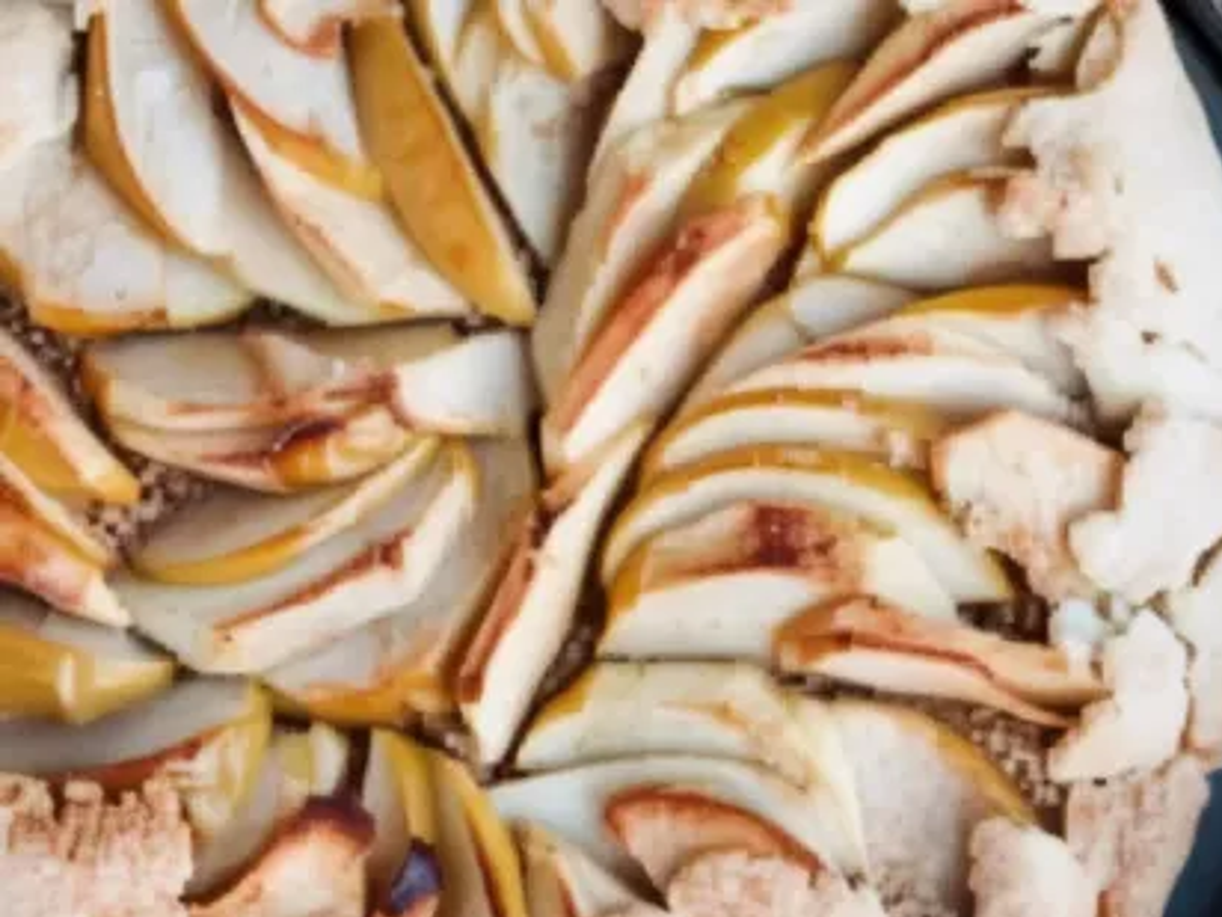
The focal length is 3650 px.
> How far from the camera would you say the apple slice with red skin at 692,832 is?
It's roughly 24.5 in from the lens.
